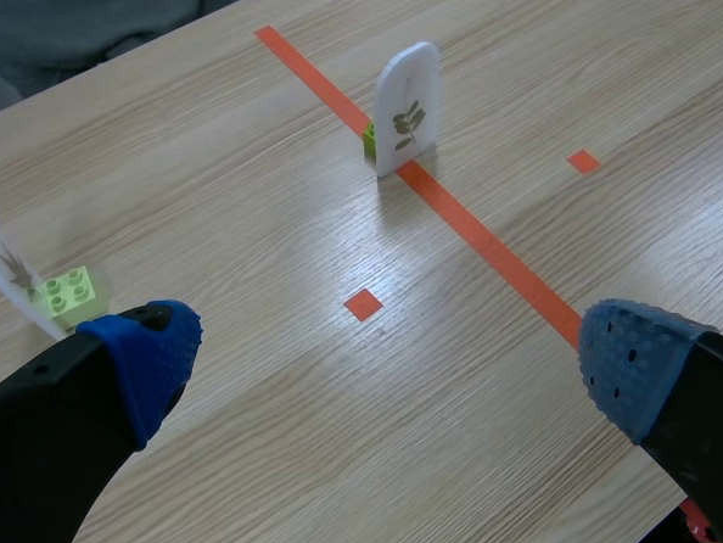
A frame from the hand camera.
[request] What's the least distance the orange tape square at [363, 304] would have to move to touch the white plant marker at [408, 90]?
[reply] 0.099 metres.
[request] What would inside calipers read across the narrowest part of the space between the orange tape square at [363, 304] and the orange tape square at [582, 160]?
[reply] 0.192 metres.
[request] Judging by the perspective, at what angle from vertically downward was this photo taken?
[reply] 29 degrees.
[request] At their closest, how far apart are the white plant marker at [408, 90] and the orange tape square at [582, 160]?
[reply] 0.105 metres.
